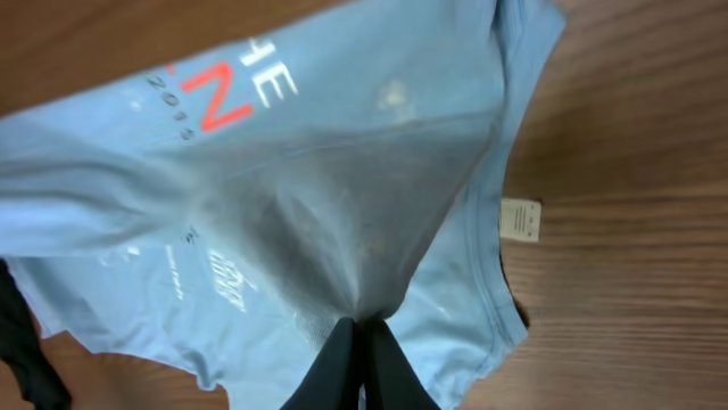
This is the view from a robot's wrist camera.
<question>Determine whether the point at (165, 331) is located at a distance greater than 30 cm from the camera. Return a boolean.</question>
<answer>true</answer>
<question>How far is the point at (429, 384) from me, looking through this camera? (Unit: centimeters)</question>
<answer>29.4</answer>
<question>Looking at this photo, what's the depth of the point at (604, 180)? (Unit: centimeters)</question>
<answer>20.4</answer>
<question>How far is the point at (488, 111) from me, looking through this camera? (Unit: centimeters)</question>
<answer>21.6</answer>
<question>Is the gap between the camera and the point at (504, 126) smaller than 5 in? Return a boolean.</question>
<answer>false</answer>
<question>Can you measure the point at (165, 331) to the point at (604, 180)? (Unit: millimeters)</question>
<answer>461</answer>
